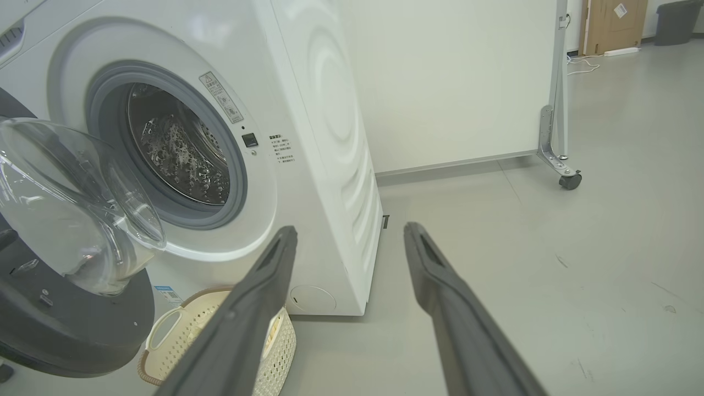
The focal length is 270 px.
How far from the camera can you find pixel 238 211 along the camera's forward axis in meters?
0.540

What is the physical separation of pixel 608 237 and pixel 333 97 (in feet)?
2.477

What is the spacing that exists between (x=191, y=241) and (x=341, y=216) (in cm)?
36.1

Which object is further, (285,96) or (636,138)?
(636,138)

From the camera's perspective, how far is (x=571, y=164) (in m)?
0.975

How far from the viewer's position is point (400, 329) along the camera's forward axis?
600 millimetres

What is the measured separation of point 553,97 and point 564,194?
334 millimetres

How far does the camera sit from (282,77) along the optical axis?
0.372m

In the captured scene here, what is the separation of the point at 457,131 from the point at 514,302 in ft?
2.068

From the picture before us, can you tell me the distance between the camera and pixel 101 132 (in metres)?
0.498

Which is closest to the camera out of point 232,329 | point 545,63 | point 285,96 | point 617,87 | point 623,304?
point 232,329

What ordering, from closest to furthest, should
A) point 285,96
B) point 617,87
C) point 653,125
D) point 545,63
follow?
point 285,96, point 545,63, point 653,125, point 617,87

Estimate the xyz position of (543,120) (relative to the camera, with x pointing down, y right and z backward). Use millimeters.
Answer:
(-264, 675, -937)

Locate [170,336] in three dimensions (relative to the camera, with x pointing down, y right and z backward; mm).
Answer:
(311, -394, -591)

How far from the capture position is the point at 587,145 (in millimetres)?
1056

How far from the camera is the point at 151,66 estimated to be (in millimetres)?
410

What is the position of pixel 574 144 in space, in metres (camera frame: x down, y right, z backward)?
(-0.210, 0.920, -1.091)

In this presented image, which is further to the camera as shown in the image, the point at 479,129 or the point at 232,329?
the point at 479,129

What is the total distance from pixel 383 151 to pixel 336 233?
657 mm

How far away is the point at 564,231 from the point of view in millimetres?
720

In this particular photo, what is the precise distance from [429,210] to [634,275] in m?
0.534

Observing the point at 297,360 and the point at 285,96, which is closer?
the point at 285,96

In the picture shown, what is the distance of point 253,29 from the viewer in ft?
1.109
